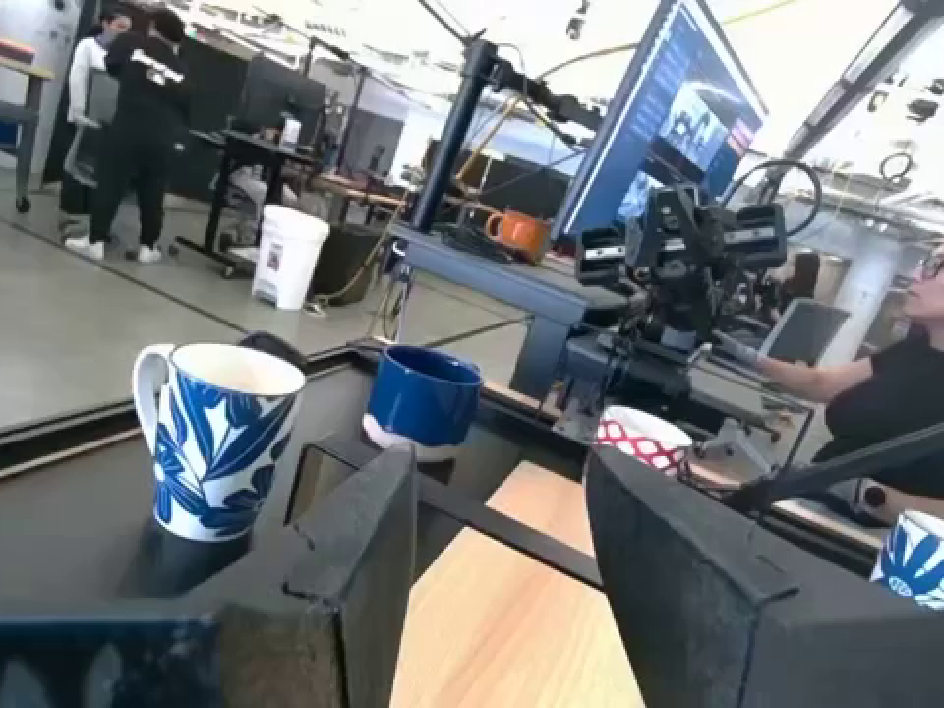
[request] To avoid crossing, the arm entering from the image's left edge should take which object, the round blue mug @ (425,392) or the blue floral mug @ (219,419)?
[reply] the blue floral mug
[request] Suppose the red-and-white patterned mug @ (640,433) stays put and the blue floral mug @ (219,419) gets nudged away from it. Seen from the camera, does the blue floral mug @ (219,419) slide right or left?
[reply] left
[request] The red-and-white patterned mug @ (640,433) would end up on which side, left or right, if the picture were turned through 360°?
[reply] right
[request] If a fog effect that thickens with distance were added to this image, which of the blue floral mug @ (219,419) or the red-and-white patterned mug @ (640,433) would stay more clearly visible?
[reply] the blue floral mug
[request] Advising a photographer using on-camera flash on two matching objects: which risks being underexposed, the round blue mug @ (425,392) or the blue floral mug @ (219,419)?
[reply] the round blue mug
